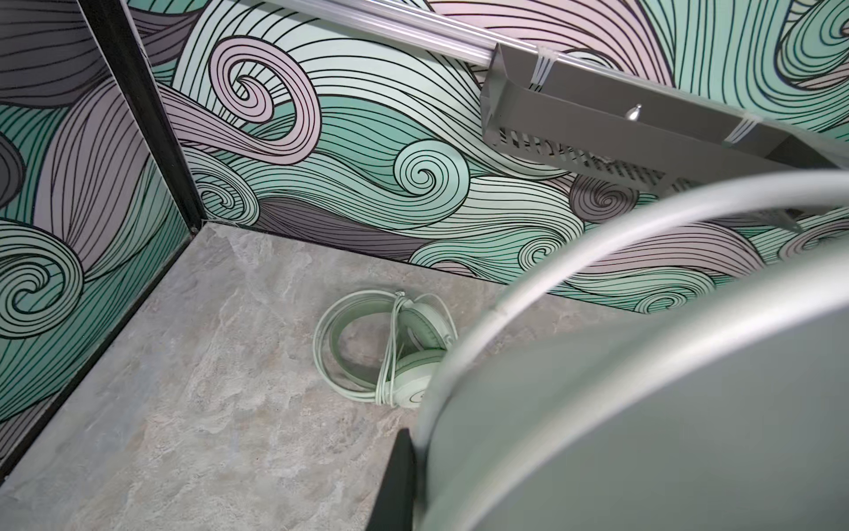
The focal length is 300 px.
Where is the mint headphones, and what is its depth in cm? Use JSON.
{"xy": [422, 332], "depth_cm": 44.3}
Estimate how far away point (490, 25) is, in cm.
37.0
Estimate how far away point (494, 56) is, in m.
0.347
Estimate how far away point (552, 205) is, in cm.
54.9
